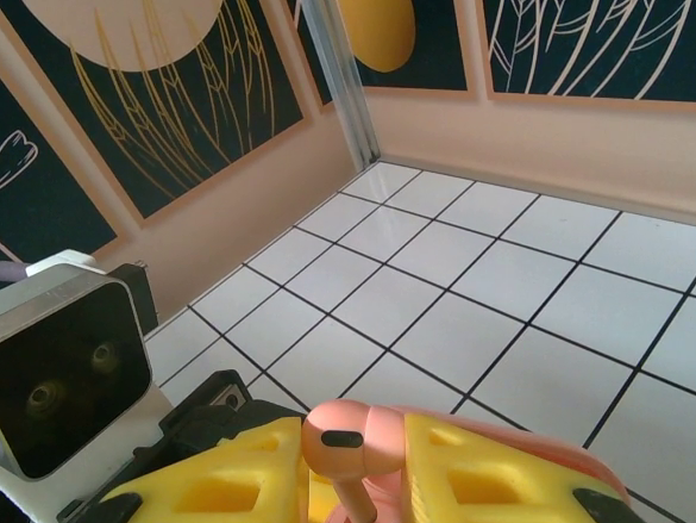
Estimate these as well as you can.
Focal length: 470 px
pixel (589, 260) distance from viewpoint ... 49.6 centimeters
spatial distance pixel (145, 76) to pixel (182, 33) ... 7.8 centimeters
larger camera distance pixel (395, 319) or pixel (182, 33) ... Pixel (182, 33)
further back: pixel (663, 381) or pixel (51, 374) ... Pixel (663, 381)
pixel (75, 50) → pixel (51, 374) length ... 58.4 centimeters
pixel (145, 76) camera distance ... 61.5 centimeters
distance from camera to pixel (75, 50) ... 55.7 centimeters
